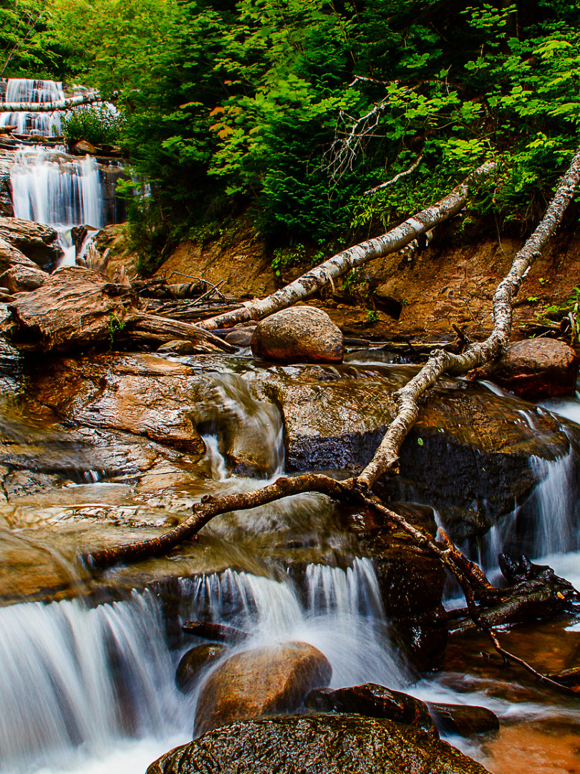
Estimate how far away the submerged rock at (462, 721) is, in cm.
300.2
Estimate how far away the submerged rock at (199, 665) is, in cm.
320.7
